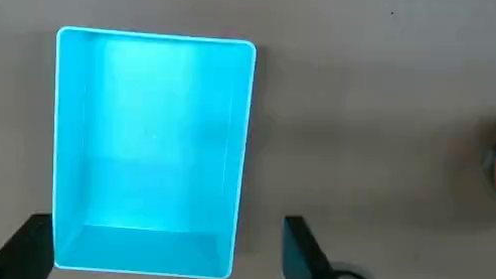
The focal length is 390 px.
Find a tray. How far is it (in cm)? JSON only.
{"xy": [68, 151], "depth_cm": 53.7}
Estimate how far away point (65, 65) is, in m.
0.49
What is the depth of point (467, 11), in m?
0.57
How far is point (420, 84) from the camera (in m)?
0.59
